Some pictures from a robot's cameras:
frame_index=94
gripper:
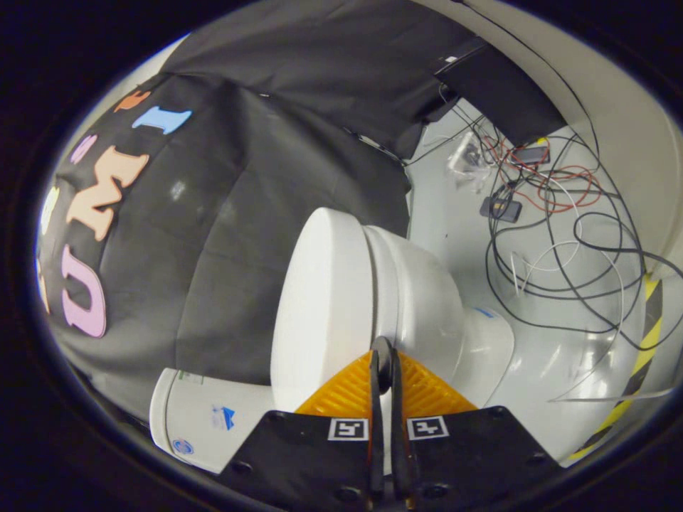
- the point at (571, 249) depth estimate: 0.29 metres
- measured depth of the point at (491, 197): 0.54 metres
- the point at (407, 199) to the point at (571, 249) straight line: 0.84 metres
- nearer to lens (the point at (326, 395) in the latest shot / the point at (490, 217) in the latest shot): the point at (326, 395) in the latest shot
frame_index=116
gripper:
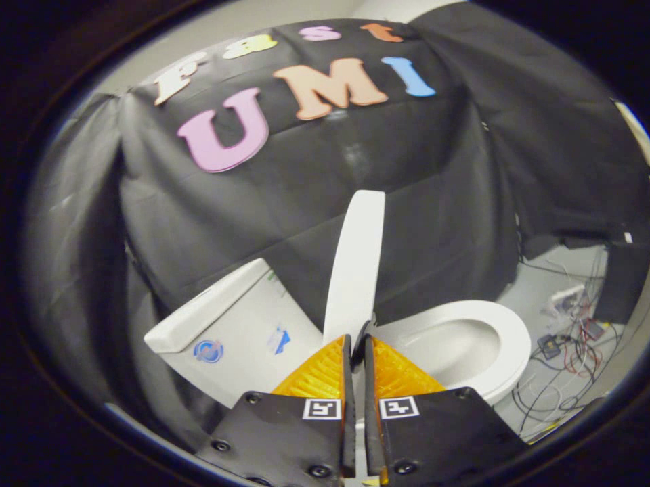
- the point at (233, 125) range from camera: 0.60 metres
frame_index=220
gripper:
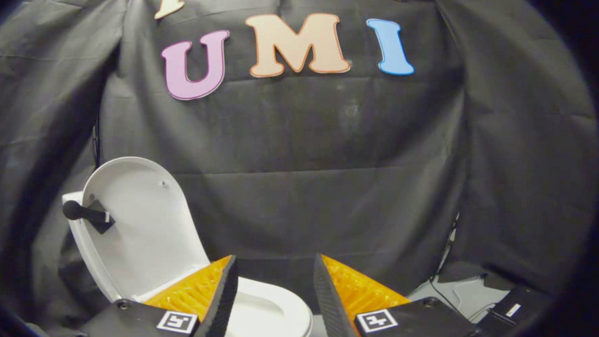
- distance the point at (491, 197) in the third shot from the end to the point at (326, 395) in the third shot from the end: 0.67 metres
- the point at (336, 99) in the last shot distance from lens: 0.72 metres
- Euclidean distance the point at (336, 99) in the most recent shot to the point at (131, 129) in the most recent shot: 0.82 metres
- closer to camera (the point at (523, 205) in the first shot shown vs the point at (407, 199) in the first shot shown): the point at (523, 205) in the first shot shown
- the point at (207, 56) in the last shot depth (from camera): 0.69 metres
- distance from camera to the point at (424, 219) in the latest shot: 0.78 metres
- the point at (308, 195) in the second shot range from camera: 0.68 metres
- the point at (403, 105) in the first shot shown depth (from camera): 0.91 metres
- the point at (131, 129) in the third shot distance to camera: 0.73 metres
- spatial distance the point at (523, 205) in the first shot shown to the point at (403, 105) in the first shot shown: 0.89 metres
